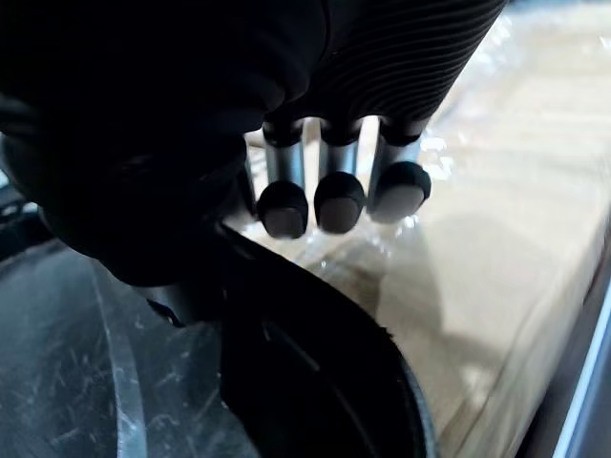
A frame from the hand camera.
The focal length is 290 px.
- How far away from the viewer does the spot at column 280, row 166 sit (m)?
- about 0.120 m
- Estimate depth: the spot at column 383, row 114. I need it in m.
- about 0.093 m
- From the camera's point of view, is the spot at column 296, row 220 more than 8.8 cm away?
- yes
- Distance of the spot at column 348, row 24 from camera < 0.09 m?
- yes
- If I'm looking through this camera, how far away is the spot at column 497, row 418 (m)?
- about 0.113 m
